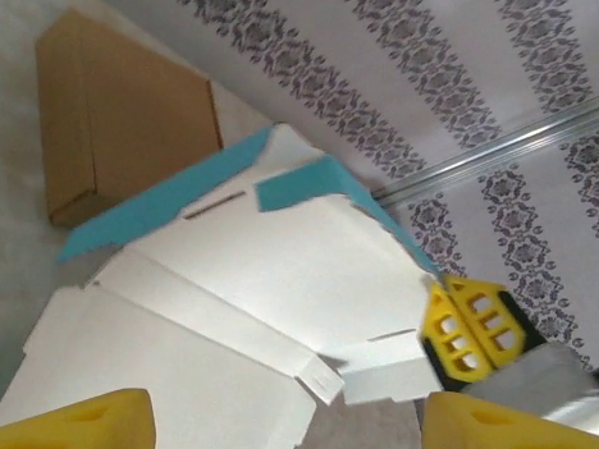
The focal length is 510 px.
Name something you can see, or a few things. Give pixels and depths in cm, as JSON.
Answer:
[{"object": "brown cardboard", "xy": [120, 126], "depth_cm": 36.9}, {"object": "box", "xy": [229, 305], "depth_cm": 31.3}]

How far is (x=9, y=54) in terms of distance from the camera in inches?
14.56

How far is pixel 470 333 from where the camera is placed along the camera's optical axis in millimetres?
251

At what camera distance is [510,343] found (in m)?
0.248

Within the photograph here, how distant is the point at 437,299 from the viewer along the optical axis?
27.3 cm

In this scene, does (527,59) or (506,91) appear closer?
(527,59)

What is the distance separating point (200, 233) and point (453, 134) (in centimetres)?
67.3

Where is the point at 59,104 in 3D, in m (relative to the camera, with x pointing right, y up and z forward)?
(-0.175, 0.088, 0.362)

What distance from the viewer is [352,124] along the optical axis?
76.6 centimetres

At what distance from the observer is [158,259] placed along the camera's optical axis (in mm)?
267

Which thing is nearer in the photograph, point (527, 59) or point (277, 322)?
point (277, 322)

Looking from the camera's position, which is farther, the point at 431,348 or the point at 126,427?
the point at 431,348

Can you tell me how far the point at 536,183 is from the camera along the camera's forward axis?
822mm

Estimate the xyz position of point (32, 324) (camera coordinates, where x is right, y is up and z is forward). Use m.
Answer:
(-0.170, -0.064, 0.313)

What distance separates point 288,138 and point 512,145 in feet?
2.444

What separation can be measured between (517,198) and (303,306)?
2.071ft

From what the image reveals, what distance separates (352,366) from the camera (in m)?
0.387

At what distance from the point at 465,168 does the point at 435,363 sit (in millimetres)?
690
